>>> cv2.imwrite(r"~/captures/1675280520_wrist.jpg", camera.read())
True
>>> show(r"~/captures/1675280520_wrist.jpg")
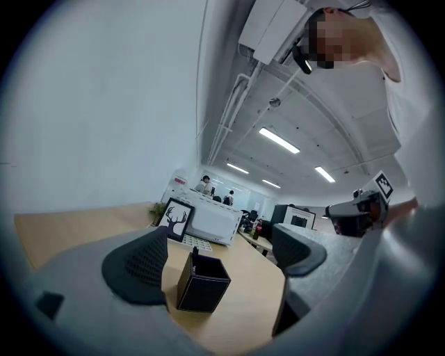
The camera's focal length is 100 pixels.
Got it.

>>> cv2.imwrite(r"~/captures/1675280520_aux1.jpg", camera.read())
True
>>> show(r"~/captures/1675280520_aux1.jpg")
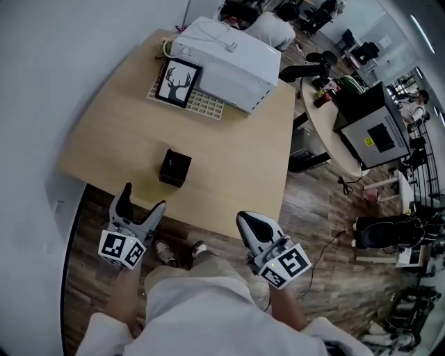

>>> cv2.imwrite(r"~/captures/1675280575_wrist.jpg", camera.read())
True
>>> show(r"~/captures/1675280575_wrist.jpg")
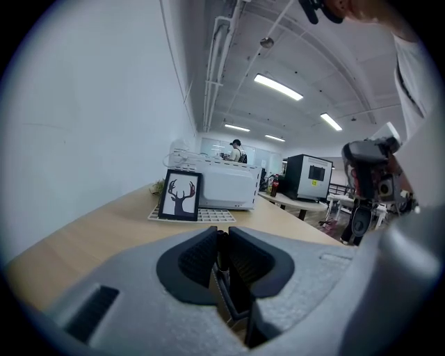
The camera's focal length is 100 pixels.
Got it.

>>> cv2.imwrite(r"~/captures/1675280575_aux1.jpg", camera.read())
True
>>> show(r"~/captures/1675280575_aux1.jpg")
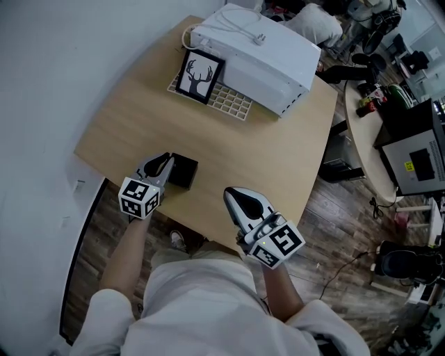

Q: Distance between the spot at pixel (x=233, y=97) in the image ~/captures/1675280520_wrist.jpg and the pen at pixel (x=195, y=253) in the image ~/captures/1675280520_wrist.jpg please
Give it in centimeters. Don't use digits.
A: Two hundred eighteen centimetres.
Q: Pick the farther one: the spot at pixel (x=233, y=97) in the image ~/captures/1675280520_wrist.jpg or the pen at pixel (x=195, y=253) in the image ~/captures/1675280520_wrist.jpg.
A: The spot at pixel (x=233, y=97) in the image ~/captures/1675280520_wrist.jpg.
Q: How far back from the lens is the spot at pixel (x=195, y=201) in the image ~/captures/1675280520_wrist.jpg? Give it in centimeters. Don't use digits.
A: Sixty centimetres.
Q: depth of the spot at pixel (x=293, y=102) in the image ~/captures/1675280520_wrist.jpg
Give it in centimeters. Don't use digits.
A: One hundred ninety-six centimetres.
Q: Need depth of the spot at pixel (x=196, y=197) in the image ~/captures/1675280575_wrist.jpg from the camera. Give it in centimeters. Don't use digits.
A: Forty-two centimetres.
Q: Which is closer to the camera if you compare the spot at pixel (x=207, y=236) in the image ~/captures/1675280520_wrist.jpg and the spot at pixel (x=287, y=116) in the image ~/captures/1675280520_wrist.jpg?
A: The spot at pixel (x=207, y=236) in the image ~/captures/1675280520_wrist.jpg.
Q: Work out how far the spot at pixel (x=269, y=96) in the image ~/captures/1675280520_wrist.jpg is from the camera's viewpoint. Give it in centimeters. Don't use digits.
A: Two hundred nine centimetres.
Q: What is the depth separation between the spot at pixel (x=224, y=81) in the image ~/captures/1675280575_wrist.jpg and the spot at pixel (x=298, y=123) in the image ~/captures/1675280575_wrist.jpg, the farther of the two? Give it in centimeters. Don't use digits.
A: One hundred forty-six centimetres.
